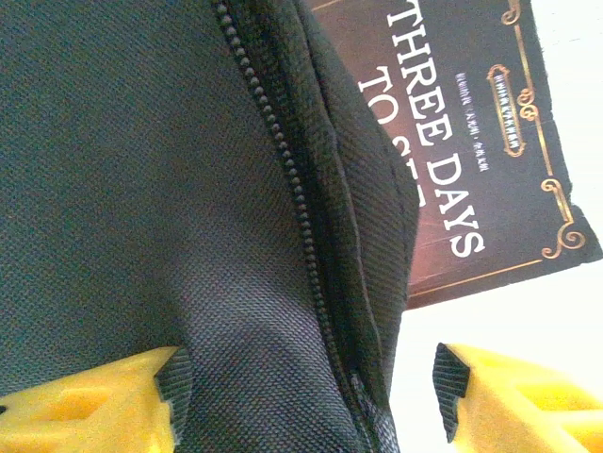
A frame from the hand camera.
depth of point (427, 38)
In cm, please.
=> 16
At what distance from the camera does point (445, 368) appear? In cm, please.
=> 9
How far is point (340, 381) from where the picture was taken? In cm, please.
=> 10
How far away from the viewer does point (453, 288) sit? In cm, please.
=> 18
